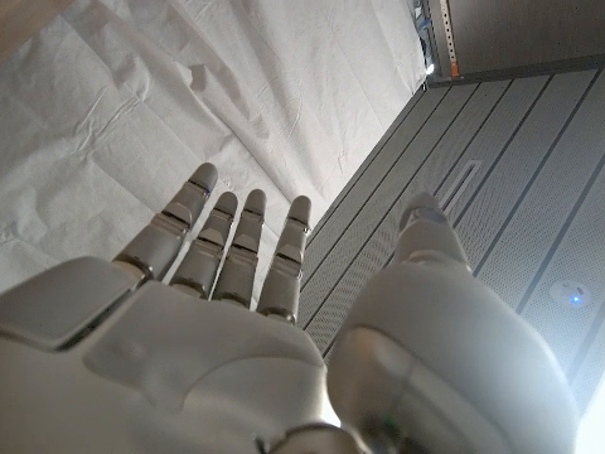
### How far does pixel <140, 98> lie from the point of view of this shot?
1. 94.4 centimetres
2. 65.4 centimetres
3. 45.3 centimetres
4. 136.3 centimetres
2. 65.4 centimetres

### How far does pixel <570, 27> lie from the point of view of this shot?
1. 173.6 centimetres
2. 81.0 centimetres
1. 173.6 centimetres

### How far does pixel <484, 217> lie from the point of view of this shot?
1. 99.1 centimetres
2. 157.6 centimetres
2. 157.6 centimetres

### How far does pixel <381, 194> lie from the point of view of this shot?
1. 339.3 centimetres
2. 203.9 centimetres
2. 203.9 centimetres

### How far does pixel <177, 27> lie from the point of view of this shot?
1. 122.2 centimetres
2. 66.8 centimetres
2. 66.8 centimetres

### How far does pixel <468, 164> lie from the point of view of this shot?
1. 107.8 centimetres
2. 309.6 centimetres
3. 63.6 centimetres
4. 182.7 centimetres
4. 182.7 centimetres

